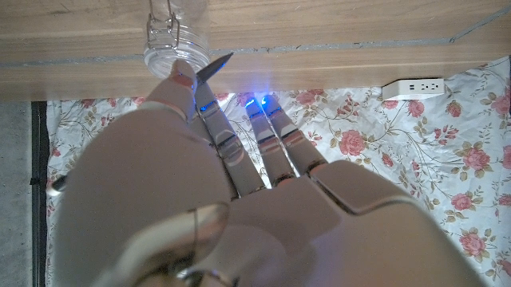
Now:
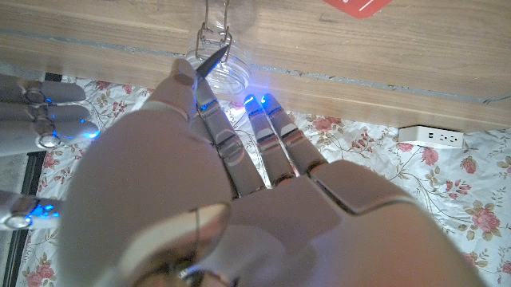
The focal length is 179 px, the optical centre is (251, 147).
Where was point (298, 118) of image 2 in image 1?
[281, 97]
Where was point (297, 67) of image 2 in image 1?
[262, 43]
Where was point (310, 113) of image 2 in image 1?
[293, 89]
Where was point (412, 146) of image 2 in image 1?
[397, 102]
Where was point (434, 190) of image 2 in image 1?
[424, 140]
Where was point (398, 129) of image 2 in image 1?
[381, 88]
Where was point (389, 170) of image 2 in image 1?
[377, 129]
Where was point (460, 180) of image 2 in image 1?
[447, 125]
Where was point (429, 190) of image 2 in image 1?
[420, 141]
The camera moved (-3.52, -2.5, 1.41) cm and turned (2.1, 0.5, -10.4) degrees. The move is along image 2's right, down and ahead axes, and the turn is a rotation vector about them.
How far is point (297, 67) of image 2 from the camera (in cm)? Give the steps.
Match in image 1: (262, 43)
Lens distortion: small, but non-square pixels can throw off triangulation
Depth by eye ≈ 32.5 cm
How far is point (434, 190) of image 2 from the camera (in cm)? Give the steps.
Match in image 1: (424, 140)
Lens distortion: small
With the camera's turn undone = (424, 140) rotated by (-2.1, -0.5, 10.4) degrees = (419, 178)
Parallax in x = 419 − 434 = -15 px
Pixels from centre = 419 − 251 = 168 px
Depth = (focal length × move right − pixels from centre × move ahead) / parallax = (179 × (-3.52) − 168 × 1.41) / (-15) = (-630.08 − 236.88) / (-15) = -866.96 / (-15) = 57.8 cm
